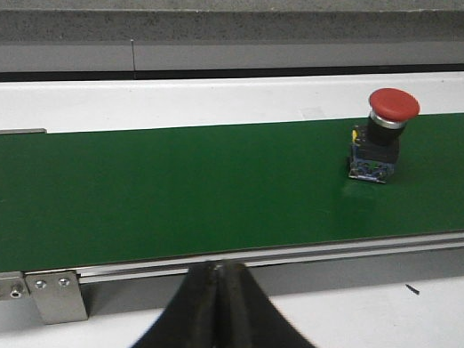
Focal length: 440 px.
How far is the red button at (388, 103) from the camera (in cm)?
32.8
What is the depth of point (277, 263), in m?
0.348
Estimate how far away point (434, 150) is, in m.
0.427
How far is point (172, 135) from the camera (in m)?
0.416
